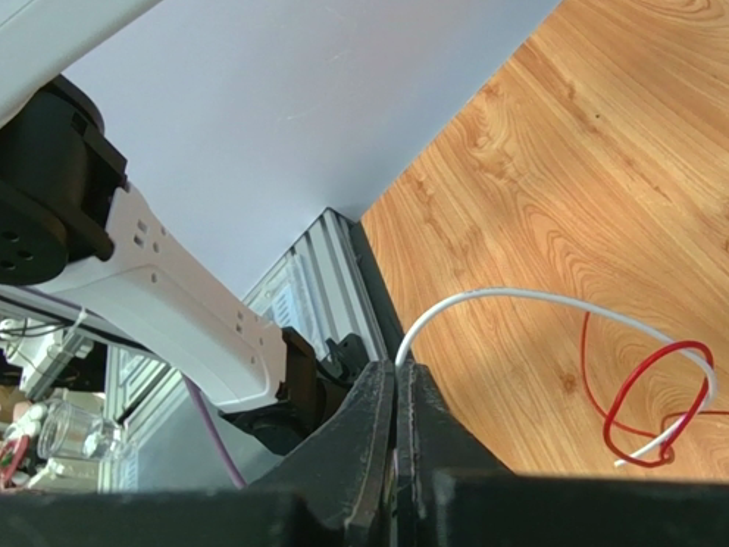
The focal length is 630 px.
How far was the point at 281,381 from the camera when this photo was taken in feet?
1.598

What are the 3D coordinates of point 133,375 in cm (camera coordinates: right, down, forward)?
(-38.6, 17.2, 107.0)

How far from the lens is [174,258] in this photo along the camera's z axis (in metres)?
0.396

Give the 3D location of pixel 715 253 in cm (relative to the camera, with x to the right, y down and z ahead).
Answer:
(23.3, -1.3, 40.8)

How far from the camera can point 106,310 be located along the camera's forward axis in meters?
0.384

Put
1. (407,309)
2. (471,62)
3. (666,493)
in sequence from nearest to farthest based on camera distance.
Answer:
(666,493) < (407,309) < (471,62)

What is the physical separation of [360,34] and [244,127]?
160mm

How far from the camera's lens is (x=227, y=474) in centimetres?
74.1

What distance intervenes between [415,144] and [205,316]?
1.402ft

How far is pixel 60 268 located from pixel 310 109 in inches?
17.30

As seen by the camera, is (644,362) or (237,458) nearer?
(644,362)

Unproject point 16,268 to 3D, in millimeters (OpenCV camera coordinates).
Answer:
(-170, -2, 319)

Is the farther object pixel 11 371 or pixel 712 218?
pixel 11 371

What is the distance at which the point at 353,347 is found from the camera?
25.17 inches

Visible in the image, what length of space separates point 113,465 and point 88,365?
47.5cm

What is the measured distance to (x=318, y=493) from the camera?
2.87 inches

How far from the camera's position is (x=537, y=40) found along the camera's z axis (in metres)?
0.636

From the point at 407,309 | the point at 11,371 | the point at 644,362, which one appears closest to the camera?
the point at 644,362

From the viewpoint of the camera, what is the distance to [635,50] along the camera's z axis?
1.745 ft

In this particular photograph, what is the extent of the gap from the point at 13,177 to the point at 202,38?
0.392 metres

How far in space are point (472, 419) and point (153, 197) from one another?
457 mm

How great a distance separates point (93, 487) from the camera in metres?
1.012

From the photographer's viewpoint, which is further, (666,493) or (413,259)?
(413,259)
